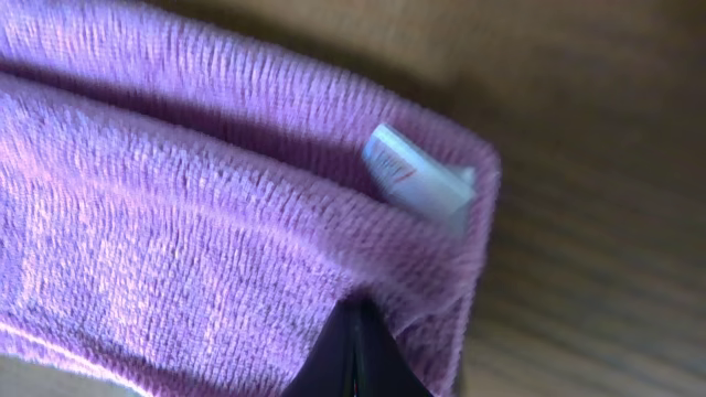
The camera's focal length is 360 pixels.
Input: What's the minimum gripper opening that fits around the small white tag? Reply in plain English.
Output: About 13 mm across.
